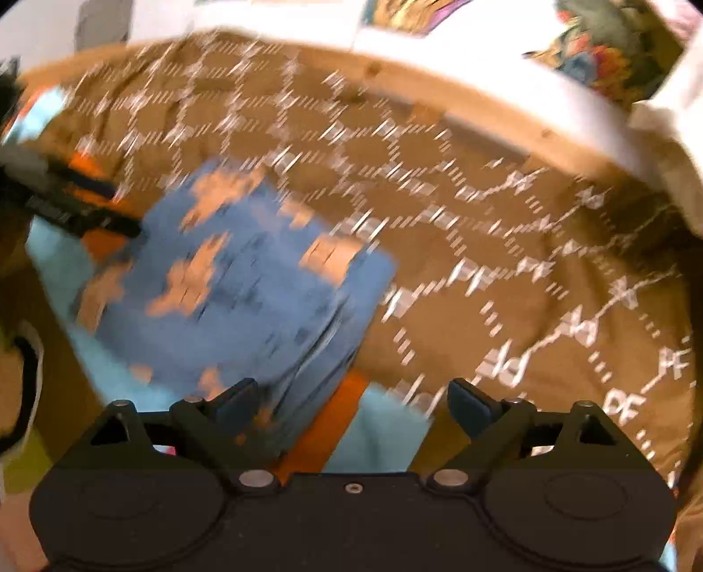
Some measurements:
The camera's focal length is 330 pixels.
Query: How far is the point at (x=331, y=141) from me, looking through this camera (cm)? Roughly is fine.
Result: 42 cm.
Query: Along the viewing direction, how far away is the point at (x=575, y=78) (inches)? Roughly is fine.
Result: 14 in.
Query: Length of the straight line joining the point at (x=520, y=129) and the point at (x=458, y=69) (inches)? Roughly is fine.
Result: 6 in.
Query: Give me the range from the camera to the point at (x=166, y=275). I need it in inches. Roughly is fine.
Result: 10 in.
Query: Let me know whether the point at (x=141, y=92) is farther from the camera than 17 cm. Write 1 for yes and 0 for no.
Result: 1
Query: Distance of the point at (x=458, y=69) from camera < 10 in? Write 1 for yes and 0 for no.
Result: 0
